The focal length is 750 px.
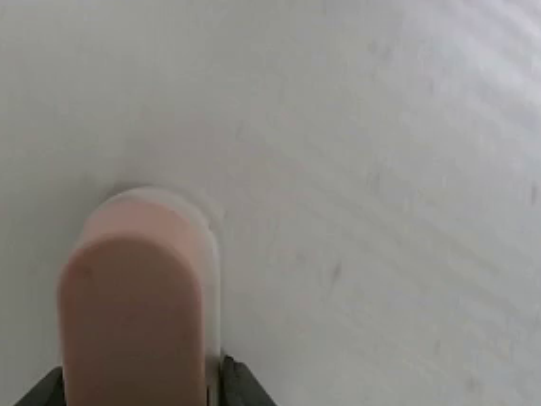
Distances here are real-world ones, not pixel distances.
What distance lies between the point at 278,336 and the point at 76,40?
69 mm

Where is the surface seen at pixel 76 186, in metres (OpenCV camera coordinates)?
(-0.038, -0.003, 0.146)

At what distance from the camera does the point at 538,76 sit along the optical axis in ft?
0.466

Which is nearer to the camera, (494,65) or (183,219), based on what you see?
(183,219)

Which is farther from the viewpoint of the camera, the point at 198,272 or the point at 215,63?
the point at 215,63

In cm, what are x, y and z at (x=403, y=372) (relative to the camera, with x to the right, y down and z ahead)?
(2.6, 3.4, 14.9)

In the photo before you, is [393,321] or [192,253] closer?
[192,253]

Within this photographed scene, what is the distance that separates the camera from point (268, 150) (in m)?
0.144

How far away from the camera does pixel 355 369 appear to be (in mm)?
149

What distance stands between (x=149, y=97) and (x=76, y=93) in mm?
14

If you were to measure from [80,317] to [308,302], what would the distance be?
55mm

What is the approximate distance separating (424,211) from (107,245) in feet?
0.219

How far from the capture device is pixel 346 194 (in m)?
0.145

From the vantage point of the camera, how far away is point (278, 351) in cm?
14.9

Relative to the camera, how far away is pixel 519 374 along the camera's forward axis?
0.488 ft

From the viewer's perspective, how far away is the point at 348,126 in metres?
0.144

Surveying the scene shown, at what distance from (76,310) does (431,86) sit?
3.03 inches

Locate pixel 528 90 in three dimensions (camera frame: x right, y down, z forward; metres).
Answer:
(0.045, -0.020, 0.142)

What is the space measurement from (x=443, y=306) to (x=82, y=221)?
0.072 meters

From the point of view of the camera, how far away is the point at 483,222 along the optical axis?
145 millimetres

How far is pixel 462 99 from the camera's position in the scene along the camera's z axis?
0.143m
